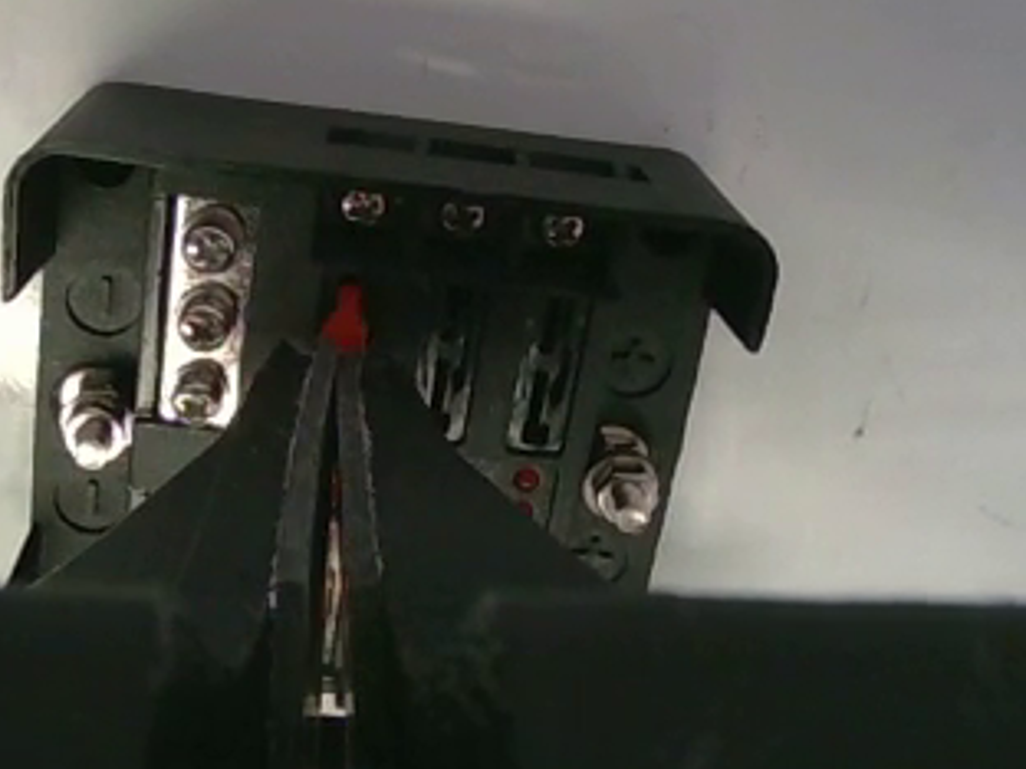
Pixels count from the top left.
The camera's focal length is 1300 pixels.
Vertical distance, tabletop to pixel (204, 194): 25 mm.
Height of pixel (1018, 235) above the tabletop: 0 mm.
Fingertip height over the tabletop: 32 mm.
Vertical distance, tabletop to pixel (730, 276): 25 mm.
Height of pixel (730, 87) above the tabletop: 0 mm.
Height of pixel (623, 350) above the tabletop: 24 mm.
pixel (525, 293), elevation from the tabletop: 26 mm.
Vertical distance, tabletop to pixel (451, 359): 26 mm.
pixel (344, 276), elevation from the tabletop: 27 mm.
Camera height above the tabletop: 166 mm.
